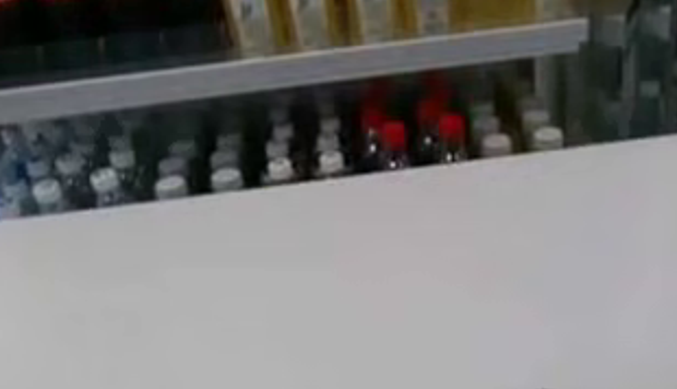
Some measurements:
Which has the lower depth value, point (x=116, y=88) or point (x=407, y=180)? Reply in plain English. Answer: Going with point (x=407, y=180).
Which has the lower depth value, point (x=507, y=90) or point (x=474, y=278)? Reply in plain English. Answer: Going with point (x=474, y=278).
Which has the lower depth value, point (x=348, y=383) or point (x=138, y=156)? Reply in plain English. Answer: Going with point (x=348, y=383).
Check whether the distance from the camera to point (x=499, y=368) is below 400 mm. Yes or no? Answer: Yes.
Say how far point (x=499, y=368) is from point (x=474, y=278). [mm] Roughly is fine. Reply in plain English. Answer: About 56 mm, straight-line.
